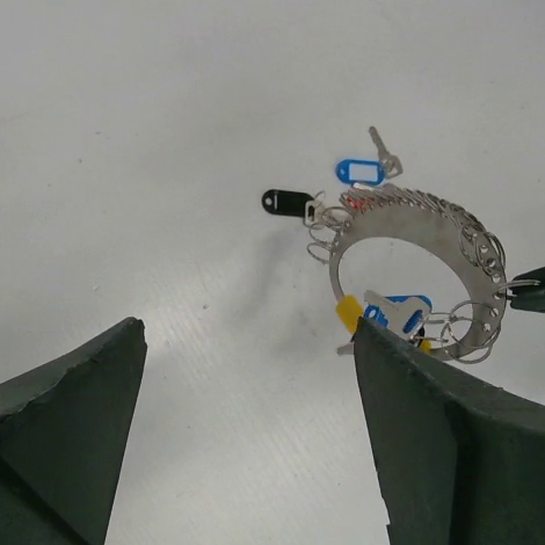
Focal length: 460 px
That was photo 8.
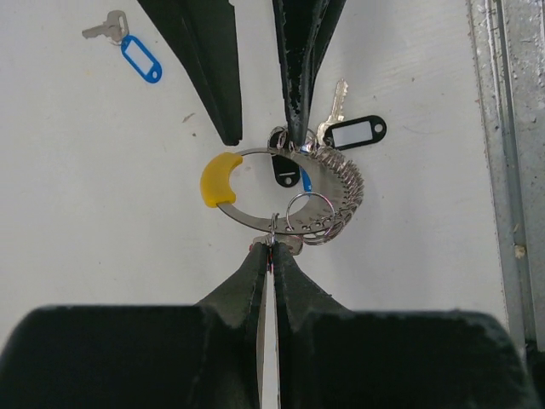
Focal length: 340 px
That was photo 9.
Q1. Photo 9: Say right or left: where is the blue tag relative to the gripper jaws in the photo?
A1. left

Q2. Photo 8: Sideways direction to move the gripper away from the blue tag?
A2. left

